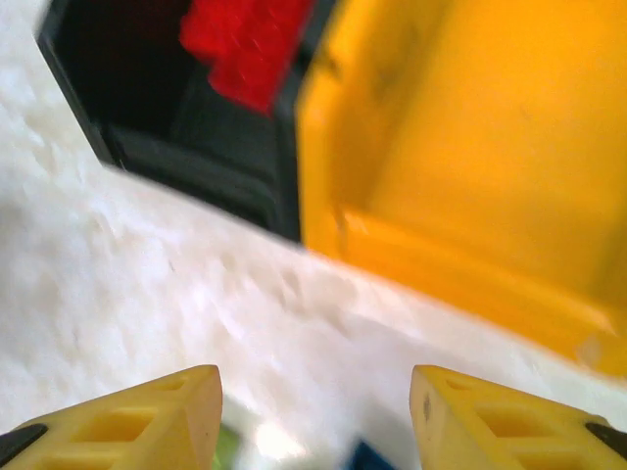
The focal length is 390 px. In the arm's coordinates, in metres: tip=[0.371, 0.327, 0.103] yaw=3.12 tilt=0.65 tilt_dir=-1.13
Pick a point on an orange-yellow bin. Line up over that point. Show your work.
Orange-yellow bin: pixel (462, 122)
Going straight down, the gripper lands at: (377, 338)
Offset right in the picture ~ 0.042 m
Offset up in the picture ~ 0.096 m
Picture right, in the arm's axes = (cos(yaw), sin(yaw)) = (cos(3.12), sin(3.12)) = (-1.000, 0.022)
Picture up, in the arm's axes = (-sin(yaw), cos(yaw)) = (-0.022, -1.000)
Move = offset right * picture right + offset up * picture up = 0.042 * (-1.000, 0.022) + 0.096 * (-0.022, -1.000) = (-0.044, -0.095) m
Target = tip + move = (0.371, 0.327) + (-0.044, -0.095) = (0.327, 0.232) m
Distance to move = sqrt((-0.044)**2 + (-0.095)**2) = 0.105 m
Already lined up (within 0.02 m)? 0.105 >= 0.02, so no
